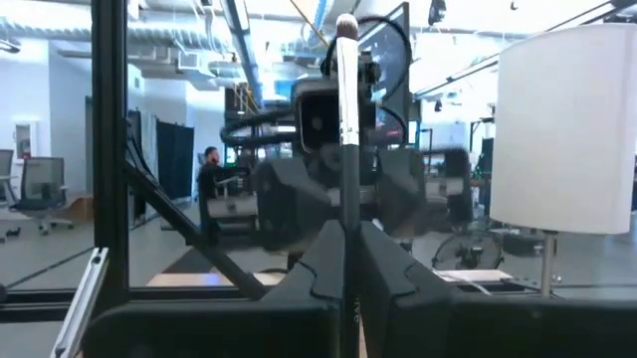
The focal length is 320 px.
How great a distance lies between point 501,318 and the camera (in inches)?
1.38

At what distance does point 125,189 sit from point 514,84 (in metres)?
0.55

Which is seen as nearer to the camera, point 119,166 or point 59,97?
point 119,166

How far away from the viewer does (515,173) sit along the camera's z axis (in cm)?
42.8

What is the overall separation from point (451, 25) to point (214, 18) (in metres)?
3.23

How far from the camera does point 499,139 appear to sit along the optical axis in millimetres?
449

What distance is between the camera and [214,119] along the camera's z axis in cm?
504.8

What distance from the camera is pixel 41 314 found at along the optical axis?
457 mm

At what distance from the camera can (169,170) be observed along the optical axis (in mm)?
4912

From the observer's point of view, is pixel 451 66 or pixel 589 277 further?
pixel 451 66

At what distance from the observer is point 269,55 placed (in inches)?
187.00

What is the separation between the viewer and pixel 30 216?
12.234ft

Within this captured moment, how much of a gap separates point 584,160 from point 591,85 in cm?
8.7

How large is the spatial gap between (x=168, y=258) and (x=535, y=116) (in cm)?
328.4

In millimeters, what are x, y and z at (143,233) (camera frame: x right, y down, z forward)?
(-2060, 632, 3847)

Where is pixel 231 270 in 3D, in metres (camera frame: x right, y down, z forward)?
(-0.129, 0.138, 0.491)

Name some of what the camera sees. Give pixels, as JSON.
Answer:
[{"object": "thin dark brush", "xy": [344, 119]}]

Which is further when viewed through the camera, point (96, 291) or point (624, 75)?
point (96, 291)
